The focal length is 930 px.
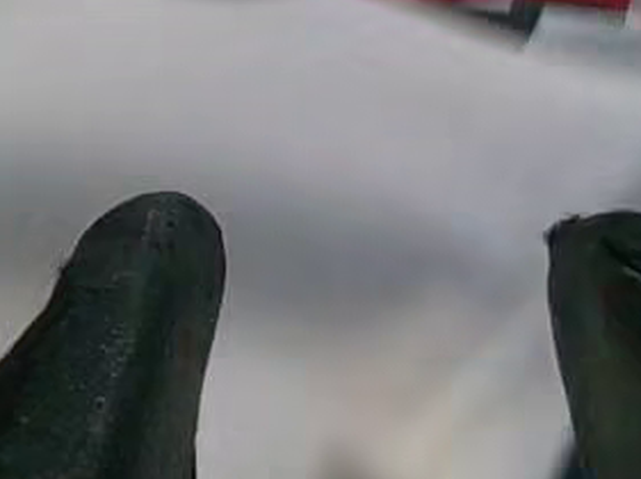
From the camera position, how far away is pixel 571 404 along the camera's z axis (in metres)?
0.096

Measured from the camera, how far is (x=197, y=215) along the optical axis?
0.319 ft

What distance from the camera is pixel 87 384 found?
6.6 cm

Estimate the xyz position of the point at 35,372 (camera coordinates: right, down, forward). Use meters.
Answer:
(-0.021, 0.010, 0.067)

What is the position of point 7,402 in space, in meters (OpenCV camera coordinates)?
(-0.022, 0.011, 0.065)

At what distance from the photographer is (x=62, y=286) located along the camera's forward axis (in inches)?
3.14

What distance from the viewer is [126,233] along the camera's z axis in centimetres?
8.7

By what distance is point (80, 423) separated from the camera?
6.3cm

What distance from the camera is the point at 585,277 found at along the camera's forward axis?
0.090 metres

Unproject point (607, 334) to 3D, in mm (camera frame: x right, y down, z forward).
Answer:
(26, 8, 83)

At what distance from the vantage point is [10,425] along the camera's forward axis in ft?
0.205

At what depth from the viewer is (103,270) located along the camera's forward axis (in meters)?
0.079
